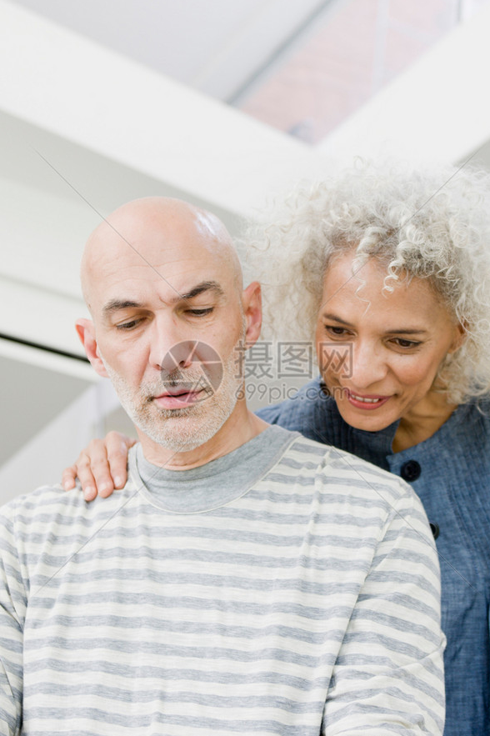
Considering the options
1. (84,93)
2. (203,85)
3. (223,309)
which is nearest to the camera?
(223,309)

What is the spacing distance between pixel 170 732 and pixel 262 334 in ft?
2.65

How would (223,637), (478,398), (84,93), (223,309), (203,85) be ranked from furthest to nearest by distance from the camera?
(203,85) > (84,93) > (478,398) > (223,309) > (223,637)

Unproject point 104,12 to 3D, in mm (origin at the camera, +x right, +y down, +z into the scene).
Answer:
(-537, -1361, 3505)

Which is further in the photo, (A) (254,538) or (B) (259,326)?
(B) (259,326)

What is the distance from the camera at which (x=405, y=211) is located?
132 cm

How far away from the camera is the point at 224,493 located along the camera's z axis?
3.56 ft

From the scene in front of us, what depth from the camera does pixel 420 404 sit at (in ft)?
4.65

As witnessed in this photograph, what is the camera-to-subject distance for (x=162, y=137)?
198 cm

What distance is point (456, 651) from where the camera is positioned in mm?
1232

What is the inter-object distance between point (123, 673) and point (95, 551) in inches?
5.9

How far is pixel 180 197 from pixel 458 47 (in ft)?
2.16

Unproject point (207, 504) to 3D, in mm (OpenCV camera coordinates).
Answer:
(-44, 161, 1072)

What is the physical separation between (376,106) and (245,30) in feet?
5.81

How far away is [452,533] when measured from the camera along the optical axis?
1304 mm

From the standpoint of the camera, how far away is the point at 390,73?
300 cm

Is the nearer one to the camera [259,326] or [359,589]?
[359,589]

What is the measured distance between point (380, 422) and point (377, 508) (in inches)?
10.2

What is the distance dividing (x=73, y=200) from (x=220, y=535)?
4.05 feet

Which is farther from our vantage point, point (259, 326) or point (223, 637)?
point (259, 326)

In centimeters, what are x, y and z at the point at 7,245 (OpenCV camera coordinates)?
(-54, -28, 208)

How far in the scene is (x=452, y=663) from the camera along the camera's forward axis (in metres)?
1.23

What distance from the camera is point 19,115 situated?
179 centimetres
